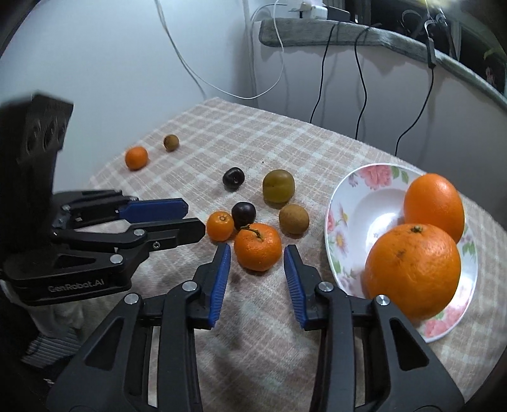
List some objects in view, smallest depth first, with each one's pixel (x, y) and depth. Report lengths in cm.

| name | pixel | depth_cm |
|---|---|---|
| large orange fruit | [258, 247] | 13.6 |
| white floral plate | [367, 203] | 16.7 |
| black round fruit | [243, 214] | 17.0 |
| green round fruit | [278, 185] | 18.3 |
| black round fruit | [233, 178] | 20.6 |
| large orange fruit | [136, 157] | 25.2 |

